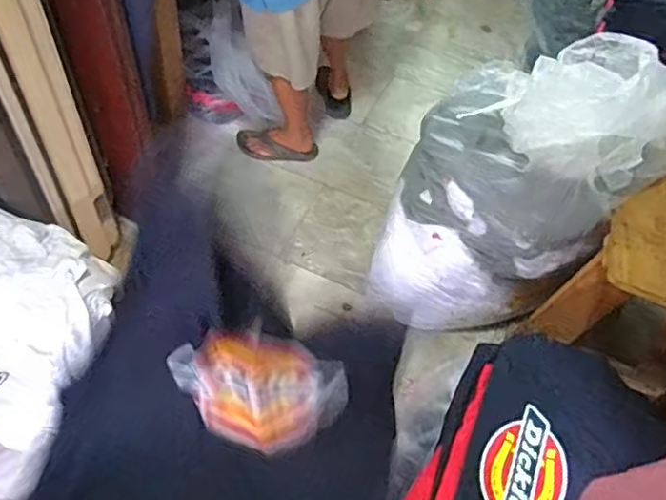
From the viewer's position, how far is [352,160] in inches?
69.43

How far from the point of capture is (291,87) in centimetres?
153.4

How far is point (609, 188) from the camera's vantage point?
104.4 cm

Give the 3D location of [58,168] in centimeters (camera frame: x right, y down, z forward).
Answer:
(-57.4, -17.1, 119.1)

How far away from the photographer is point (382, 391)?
66.9 cm

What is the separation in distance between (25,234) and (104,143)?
253 mm

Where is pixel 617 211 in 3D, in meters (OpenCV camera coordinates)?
(0.533, -0.074, 1.091)

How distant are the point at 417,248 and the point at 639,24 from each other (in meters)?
0.708

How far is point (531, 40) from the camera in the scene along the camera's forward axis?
1.968 metres

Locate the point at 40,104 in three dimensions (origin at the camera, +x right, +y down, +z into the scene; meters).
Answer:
(-0.564, -0.280, 1.089)

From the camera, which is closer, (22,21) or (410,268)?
(22,21)

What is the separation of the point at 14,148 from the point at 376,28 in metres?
1.537

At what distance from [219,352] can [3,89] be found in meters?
0.719

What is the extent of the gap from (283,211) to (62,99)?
0.707 metres

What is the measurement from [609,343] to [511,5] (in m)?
1.540

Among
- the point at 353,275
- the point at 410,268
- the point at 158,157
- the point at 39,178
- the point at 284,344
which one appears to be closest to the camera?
the point at 284,344

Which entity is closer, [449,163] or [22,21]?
[22,21]

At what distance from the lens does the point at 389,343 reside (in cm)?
64.4

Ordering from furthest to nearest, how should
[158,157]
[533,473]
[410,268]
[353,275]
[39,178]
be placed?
[158,157]
[353,275]
[410,268]
[39,178]
[533,473]

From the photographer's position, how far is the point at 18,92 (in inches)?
40.29

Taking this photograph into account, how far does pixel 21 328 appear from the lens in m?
1.031

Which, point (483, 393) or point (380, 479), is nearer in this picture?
point (380, 479)

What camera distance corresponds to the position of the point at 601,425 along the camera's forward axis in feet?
3.361
